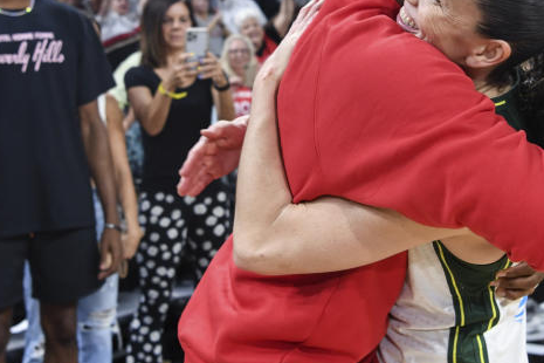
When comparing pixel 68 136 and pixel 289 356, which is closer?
pixel 289 356

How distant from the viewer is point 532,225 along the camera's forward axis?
1.20m

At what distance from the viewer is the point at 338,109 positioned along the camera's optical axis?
4.19 ft

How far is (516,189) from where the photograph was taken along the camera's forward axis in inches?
46.9

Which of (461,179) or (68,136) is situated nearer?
(461,179)

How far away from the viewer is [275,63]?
4.73ft

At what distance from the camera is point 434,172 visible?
120cm

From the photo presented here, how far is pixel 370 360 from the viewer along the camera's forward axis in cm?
151

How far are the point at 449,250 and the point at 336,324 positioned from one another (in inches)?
7.7

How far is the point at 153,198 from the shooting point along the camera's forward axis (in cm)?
416

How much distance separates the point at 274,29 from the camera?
7.30 meters

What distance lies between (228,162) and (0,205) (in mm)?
1831

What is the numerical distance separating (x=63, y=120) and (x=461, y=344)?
2.34 metres

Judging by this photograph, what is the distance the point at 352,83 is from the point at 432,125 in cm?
12

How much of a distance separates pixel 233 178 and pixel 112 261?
2064mm

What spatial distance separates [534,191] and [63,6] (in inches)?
106

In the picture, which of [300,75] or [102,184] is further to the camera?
[102,184]

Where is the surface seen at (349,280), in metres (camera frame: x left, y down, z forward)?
(-0.11, 0.14, 1.39)

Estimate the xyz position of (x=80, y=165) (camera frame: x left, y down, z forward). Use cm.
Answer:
(67, -6, 356)

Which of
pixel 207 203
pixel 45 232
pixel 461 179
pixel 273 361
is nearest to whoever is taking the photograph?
pixel 461 179

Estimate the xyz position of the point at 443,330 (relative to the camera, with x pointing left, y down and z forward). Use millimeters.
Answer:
(-258, 224, 1473)

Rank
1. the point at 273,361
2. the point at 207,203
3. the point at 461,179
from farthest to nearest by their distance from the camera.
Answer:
1. the point at 207,203
2. the point at 273,361
3. the point at 461,179

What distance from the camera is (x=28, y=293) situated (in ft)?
12.6
